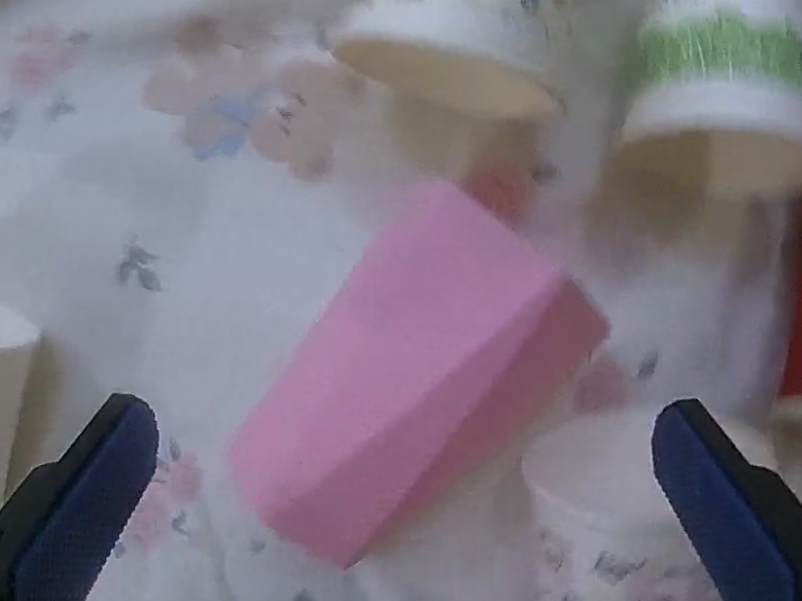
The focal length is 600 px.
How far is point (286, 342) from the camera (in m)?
0.189
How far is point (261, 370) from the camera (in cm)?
18.8
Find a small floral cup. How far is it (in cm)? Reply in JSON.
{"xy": [624, 582], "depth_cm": 11.9}
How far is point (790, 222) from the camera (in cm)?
18.5
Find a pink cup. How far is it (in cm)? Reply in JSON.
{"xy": [415, 368], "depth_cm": 13.4}
